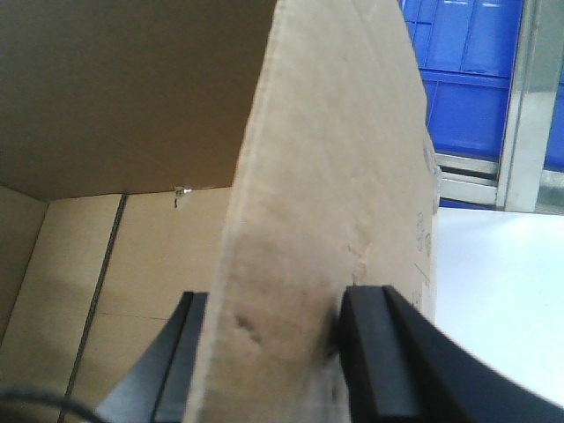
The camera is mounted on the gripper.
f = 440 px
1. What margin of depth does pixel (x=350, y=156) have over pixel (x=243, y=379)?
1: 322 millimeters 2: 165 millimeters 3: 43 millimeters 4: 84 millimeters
3
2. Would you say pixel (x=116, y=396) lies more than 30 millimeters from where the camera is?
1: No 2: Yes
2
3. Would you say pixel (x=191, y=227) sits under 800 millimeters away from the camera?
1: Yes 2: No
1
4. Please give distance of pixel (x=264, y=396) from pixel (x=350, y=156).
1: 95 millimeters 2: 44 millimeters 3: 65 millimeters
3
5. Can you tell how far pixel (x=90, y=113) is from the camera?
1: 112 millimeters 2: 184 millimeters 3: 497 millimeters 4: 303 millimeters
4
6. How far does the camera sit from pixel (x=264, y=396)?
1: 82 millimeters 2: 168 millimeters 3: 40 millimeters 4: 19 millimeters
1
